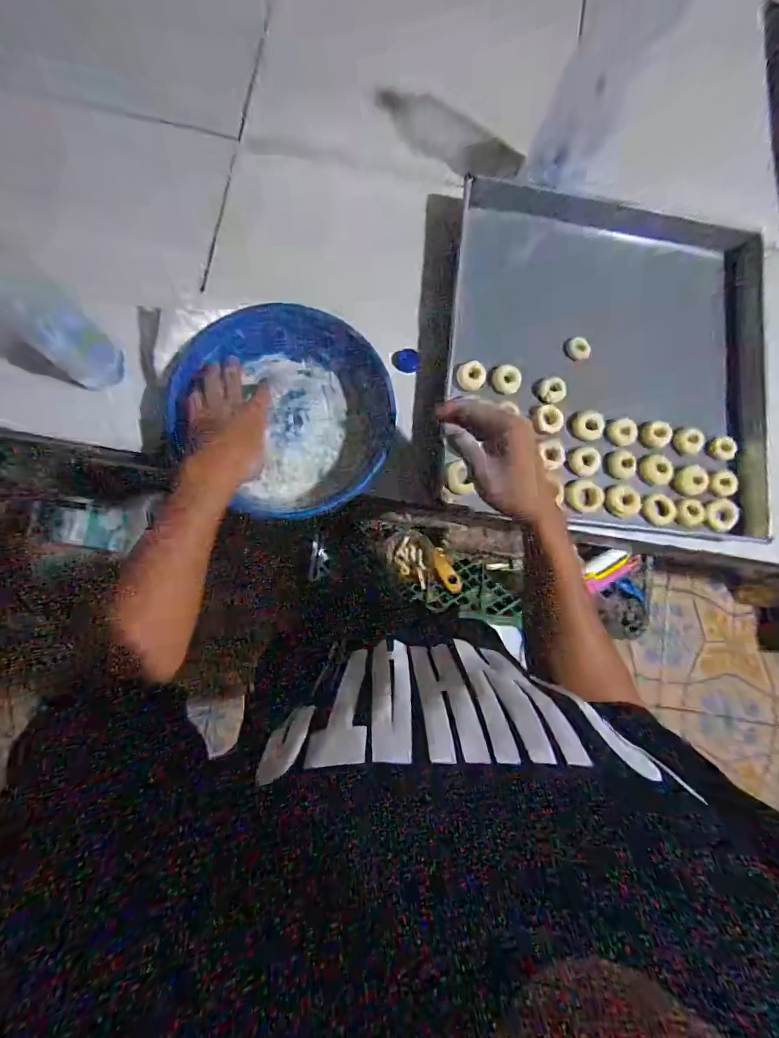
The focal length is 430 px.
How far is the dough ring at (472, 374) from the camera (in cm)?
59.5
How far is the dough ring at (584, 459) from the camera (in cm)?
59.7
